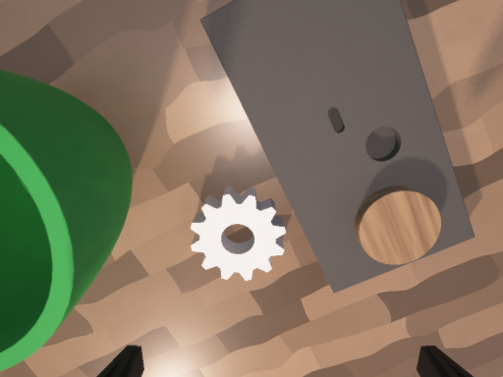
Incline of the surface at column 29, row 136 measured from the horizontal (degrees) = 90
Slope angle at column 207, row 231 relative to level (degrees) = 0
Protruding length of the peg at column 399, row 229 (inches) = 0.3
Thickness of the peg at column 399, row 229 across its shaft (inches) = 1.3
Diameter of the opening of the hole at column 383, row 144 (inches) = 0.6
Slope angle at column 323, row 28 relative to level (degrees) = 0
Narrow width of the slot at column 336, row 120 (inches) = 0.2
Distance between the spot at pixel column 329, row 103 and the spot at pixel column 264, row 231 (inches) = 2.4
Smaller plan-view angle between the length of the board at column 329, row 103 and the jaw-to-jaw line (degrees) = 64
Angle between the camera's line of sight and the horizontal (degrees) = 72
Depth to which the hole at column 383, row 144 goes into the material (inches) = 0.2
